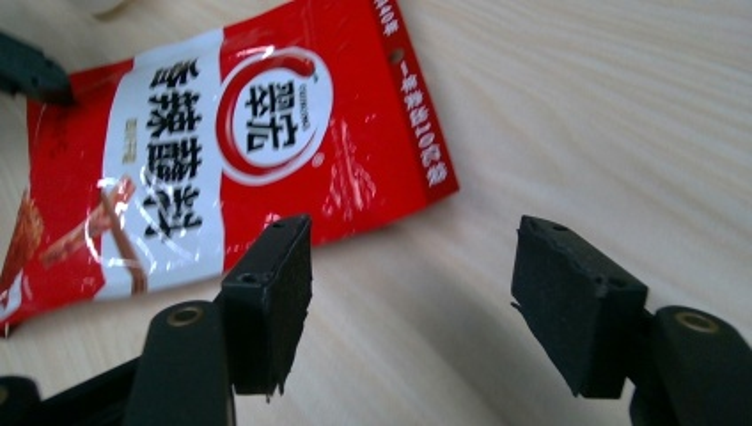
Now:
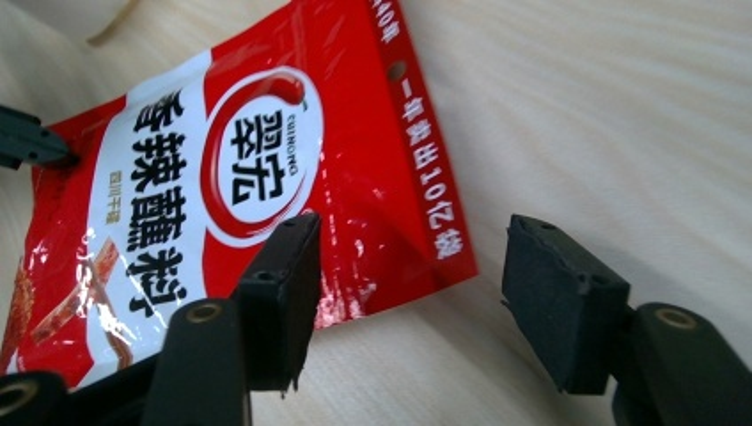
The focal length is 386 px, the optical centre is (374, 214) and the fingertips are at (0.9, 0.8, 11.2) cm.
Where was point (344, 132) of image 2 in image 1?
[351, 99]
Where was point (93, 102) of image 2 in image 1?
[98, 62]
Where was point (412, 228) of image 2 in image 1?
[409, 167]
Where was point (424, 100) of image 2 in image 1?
[418, 76]
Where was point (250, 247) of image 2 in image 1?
[266, 186]
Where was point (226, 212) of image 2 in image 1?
[241, 157]
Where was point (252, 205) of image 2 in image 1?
[267, 153]
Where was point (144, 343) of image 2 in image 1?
[159, 267]
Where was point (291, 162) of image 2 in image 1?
[304, 119]
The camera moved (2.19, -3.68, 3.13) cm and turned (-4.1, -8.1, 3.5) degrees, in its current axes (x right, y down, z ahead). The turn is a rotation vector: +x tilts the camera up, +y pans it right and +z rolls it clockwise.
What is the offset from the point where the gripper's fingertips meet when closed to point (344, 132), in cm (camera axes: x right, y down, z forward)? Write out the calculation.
In image 1: (351, 99)
Lens distortion: small
Without the rotation = (351, 99) rotated by (4.1, 8.1, -3.5) degrees = (398, 68)
Shift in y = 68 − 132 = -64 px
Pixels from centre = 68 − 214 = -146 px
Depth = (focal length × move down − pixels from centre × move ahead) ÷ shift = (386 × (-3.68) − (-146) × 3.13) ÷ (-64) = (-1420.48 − (-456.98)) ÷ (-64) = -963.5 ÷ (-64) = 15.1 cm
Right of the camera = (x − centre x) × depth ÷ focal length = (344 − 374) × 15.1 ÷ 386 = -1.2 cm
Down from the camera = (y − centre y) × depth ÷ focal length = (132 − 214) × 15.1 ÷ 386 = -3.2 cm
Offset = (right, down, depth) − fingertips = (-1.2, -3.2, 15.1) − (0.9, 0.8, 11.2) = (-2.1, -4.0, 3.9) cm
Between the fingers? no
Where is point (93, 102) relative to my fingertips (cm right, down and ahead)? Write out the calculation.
In image 1: (98, 62)
Lens distortion: small
Without the rotation = (98, 62) rotated by (4.1, 8.1, -3.5) degrees = (158, 59)
Shift in x = 158 − 93 = 65 px
Pixels from centre = 158 − 374 = -216 px
Depth = (focal length × move right − pixels from centre × move ahead) ÷ shift = (386 × 2.19 − (-216) × 3.13) ÷ 65 = (845.34 − (-676.08)) ÷ 65 = 1521.42 ÷ 65 = 23.4 cm
Right of the camera ≈ -17.3 cm
Down from the camera ≈ -6.9 cm
Offset = (right, down, depth) − fingertips = (-17.3, -6.9, 23.4) − (0.9, 0.8, 11.2) = (-18.2, -7.7, 12.2) cm
Between the fingers? no
